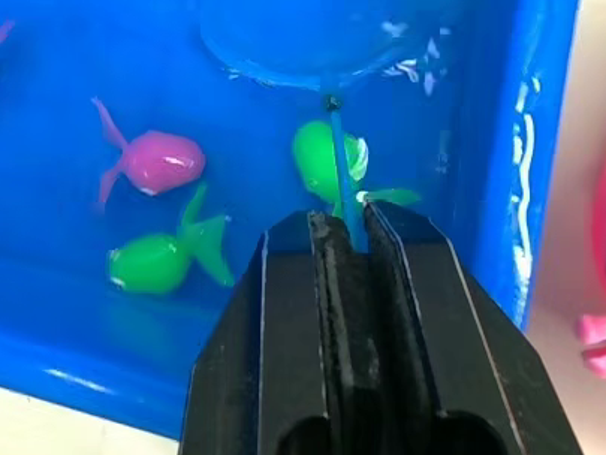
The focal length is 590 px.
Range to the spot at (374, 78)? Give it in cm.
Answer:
15.6 cm.
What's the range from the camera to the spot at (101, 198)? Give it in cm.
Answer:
17.4 cm.
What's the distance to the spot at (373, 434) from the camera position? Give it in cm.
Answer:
6.3 cm.
